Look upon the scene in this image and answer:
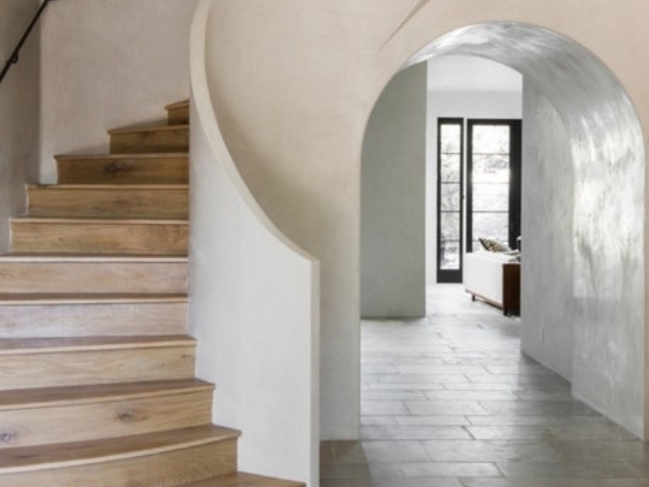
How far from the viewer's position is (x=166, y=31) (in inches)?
235

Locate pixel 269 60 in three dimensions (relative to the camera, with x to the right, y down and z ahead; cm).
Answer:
(-30, -100, 509)

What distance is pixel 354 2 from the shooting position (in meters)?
5.09

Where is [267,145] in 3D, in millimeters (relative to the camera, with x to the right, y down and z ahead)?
(-311, -540, 5116)

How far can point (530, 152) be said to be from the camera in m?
7.82

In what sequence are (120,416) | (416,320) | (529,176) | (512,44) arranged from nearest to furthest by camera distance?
(120,416) < (512,44) < (529,176) < (416,320)

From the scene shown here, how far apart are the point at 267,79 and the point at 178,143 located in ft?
2.58

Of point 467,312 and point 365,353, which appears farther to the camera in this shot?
point 467,312

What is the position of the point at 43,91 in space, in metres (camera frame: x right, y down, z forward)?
(-1.74, -0.94, 5.71)

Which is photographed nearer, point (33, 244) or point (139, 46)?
point (33, 244)

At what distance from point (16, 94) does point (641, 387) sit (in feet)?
12.2

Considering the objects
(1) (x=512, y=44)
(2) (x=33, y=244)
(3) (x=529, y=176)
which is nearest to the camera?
(2) (x=33, y=244)

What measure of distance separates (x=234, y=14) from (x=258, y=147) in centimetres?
74

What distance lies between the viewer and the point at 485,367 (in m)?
7.55

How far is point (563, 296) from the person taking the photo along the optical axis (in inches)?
274

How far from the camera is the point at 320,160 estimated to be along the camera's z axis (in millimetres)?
5136

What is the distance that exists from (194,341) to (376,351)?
4391 mm

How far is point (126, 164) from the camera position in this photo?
17.4 feet

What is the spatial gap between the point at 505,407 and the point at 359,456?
153 centimetres

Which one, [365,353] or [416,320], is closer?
[365,353]

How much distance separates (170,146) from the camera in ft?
18.3

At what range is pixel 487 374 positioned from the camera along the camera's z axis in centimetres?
724

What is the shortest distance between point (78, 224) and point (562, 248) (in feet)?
12.5
